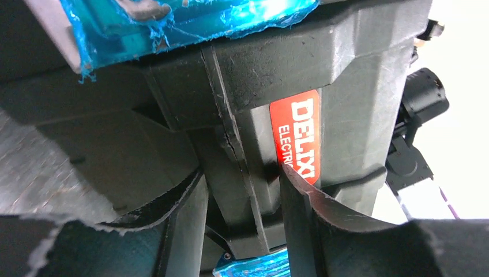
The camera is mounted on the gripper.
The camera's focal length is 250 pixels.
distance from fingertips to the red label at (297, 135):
4 centimeters
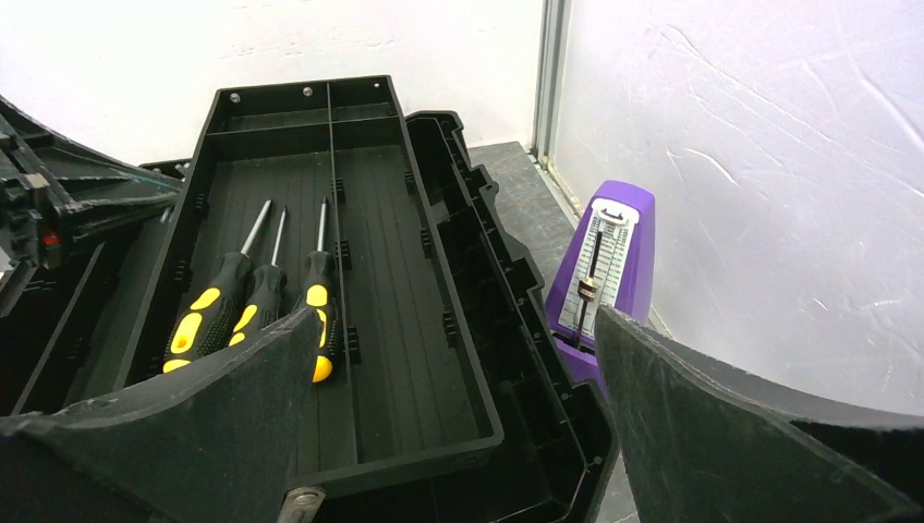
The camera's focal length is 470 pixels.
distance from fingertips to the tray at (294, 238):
19 centimeters
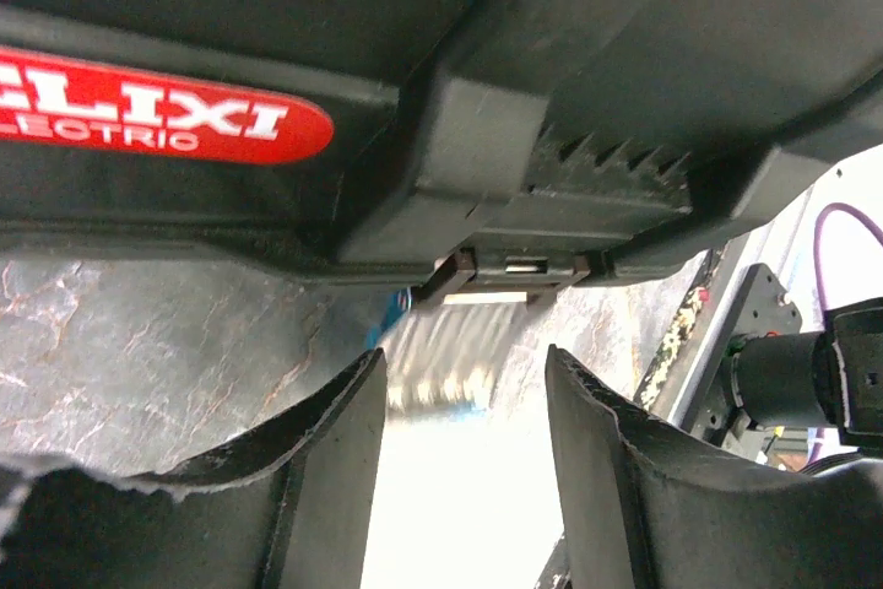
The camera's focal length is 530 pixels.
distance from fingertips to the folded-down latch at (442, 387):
12 centimeters
